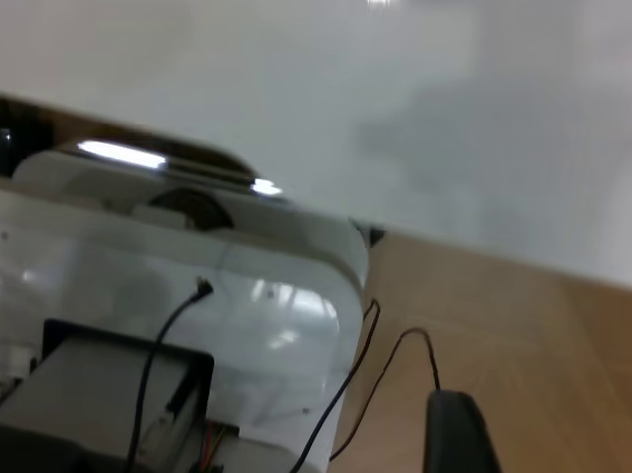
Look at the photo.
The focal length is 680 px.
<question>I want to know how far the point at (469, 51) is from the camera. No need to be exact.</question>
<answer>Close to 39 cm.</answer>
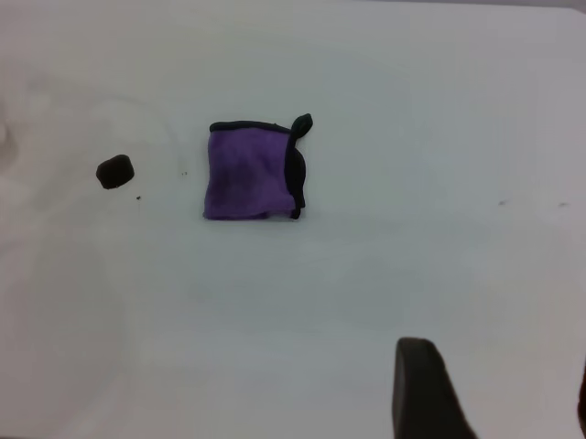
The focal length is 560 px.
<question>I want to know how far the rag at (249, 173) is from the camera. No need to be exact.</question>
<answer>Close to 59 cm.</answer>
